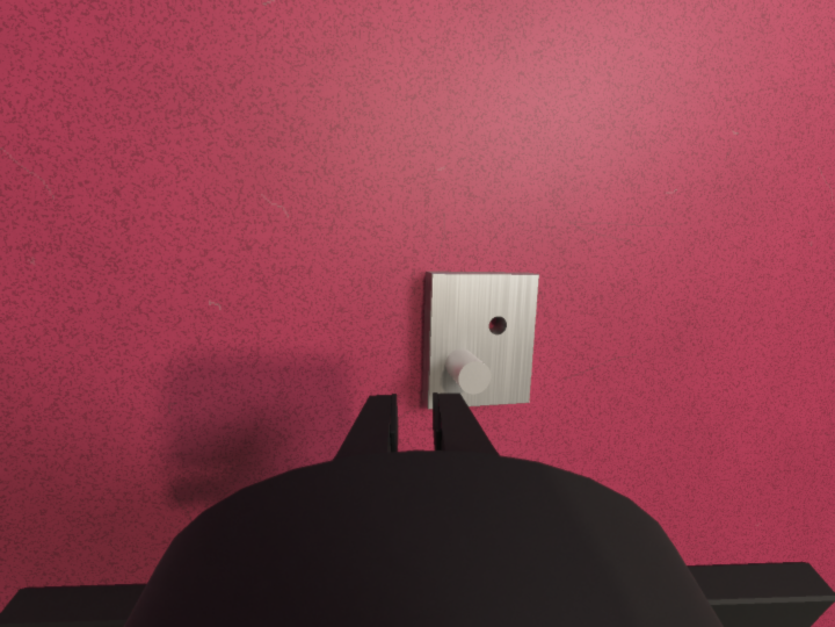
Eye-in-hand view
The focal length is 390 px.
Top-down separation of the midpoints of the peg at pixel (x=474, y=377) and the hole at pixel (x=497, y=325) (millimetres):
25
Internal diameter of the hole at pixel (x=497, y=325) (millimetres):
9
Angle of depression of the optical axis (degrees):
75
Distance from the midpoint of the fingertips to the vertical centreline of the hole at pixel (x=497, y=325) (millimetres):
53
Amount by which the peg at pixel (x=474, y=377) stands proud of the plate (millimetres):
20
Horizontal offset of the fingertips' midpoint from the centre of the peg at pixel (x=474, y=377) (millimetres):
35
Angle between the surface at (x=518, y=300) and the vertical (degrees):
90
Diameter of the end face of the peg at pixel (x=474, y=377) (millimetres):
14
